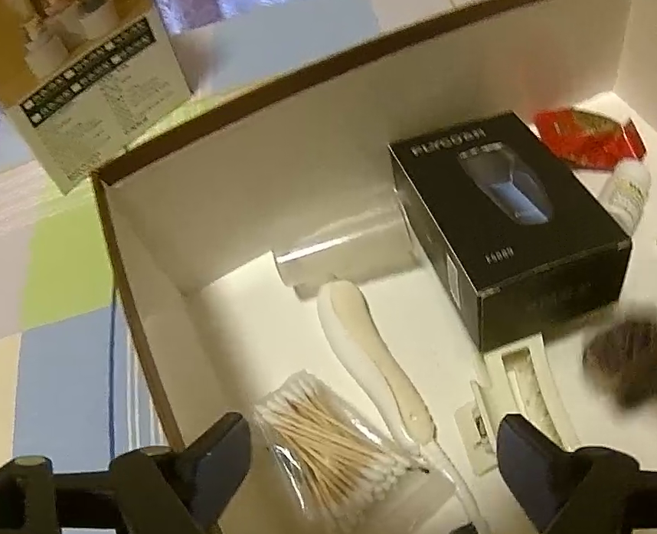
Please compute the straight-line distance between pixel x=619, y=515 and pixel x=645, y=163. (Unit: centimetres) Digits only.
33.3
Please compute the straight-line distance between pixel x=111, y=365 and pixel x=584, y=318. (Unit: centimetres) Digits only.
27.5
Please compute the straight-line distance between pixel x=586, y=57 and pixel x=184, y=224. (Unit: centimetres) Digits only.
27.4
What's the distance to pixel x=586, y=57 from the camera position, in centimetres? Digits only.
33.2
